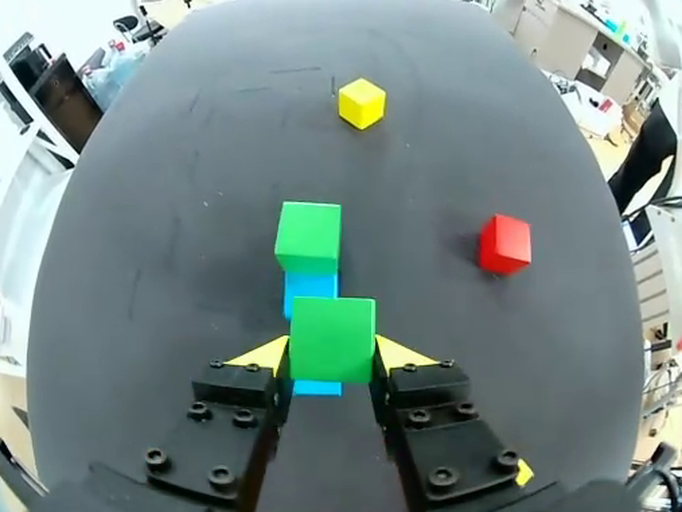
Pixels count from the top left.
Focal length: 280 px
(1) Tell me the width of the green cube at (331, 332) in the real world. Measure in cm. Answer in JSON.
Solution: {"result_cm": 2.9}
